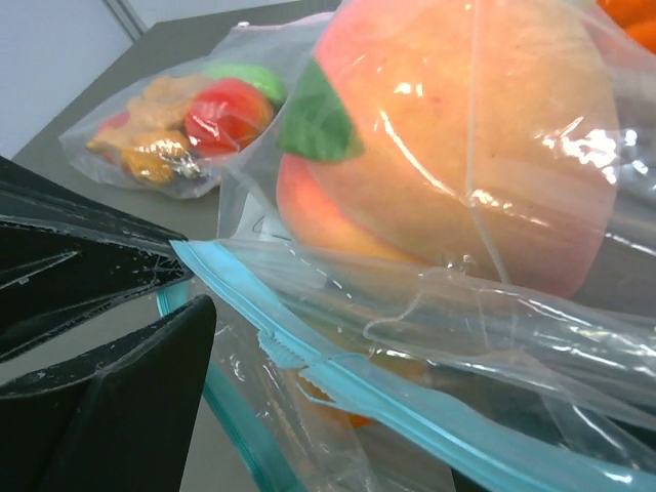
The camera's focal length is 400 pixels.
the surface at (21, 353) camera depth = 14cm.
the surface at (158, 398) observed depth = 10cm.
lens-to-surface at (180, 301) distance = 16cm.
